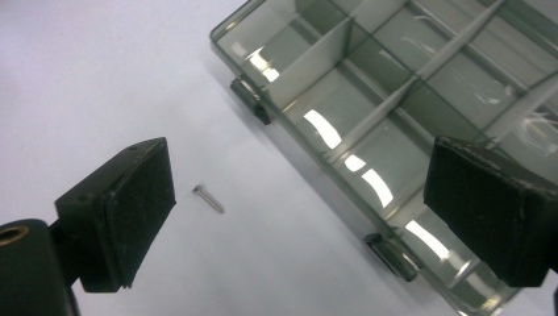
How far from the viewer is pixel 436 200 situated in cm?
9.0

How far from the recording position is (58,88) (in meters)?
0.22

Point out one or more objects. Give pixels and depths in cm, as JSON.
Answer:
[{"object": "small screw", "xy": [208, 199], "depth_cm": 18.7}, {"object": "white table", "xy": [99, 79], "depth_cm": 21.8}, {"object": "box", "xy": [395, 99], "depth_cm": 15.3}]

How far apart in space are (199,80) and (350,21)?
110 millimetres

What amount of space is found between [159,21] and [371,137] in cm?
18.2

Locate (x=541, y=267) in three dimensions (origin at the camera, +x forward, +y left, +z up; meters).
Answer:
(0.062, -0.057, -0.024)

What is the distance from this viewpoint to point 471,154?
0.08 m

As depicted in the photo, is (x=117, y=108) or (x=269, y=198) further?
(x=117, y=108)

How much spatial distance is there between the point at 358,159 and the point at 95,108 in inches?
7.66

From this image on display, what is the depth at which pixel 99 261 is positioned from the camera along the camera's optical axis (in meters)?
0.06

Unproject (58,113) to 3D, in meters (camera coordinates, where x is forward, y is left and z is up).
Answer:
(0.217, 0.168, 0.033)

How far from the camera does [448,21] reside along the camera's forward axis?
18.9 centimetres

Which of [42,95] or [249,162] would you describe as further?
[42,95]

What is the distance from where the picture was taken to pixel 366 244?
16.6cm

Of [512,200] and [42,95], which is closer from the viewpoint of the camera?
[512,200]

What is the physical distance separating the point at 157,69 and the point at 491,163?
0.21 meters

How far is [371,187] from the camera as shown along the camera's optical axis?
0.18 metres

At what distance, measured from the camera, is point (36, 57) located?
230 millimetres
